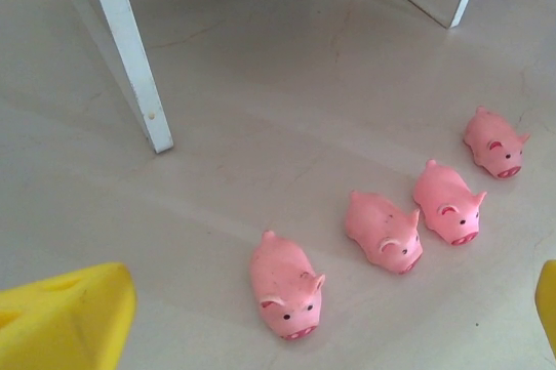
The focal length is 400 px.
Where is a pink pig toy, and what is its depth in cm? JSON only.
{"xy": [287, 286], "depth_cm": 18.5}
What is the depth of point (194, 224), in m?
0.23
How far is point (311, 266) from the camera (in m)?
0.22
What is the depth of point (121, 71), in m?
0.29
